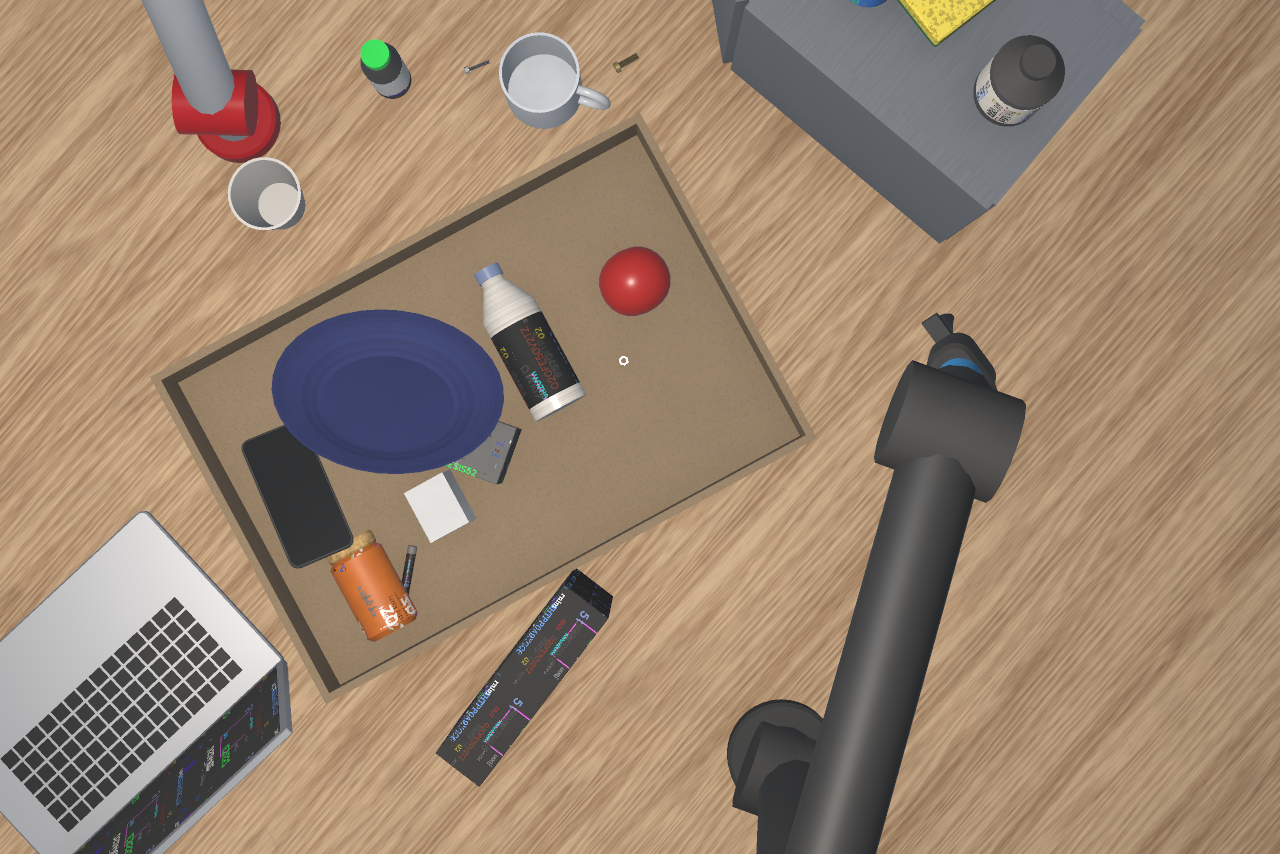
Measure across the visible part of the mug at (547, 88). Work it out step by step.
Real span ≈ 10.1 cm
Opposite edges: (513, 42), (569, 117)
Apparent span = sqrt((569 - 513)^2 + (117 - 42)^2) = 94 px
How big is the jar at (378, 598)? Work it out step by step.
Real span ≈ 10.2 cm
Opposite edges: (350, 547), (395, 630)
Apparent span = sqrt((395 - 350)^2 + (630 - 547)^2) = 94 px
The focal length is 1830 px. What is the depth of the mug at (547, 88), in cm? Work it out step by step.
Distance from the camera = focal length * real span / apparent span = 1830 * 10.1 / 94 = 196.6 cm
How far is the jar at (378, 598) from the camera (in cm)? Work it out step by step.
Distance from the camera = focal length * real span / apparent span = 1830 * 10.2 / 94 = 198.6 cm
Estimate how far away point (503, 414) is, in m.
2.043
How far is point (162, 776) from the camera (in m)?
2.007
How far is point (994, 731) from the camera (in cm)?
204.0
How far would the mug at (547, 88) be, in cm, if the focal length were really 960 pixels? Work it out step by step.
Distance from the camera = focal length * real span / apparent span = 960 * 10.1 / 94 = 103.1 cm
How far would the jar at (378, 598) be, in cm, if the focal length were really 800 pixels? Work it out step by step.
Distance from the camera = focal length * real span / apparent span = 800 * 10.2 / 94 = 86.8 cm
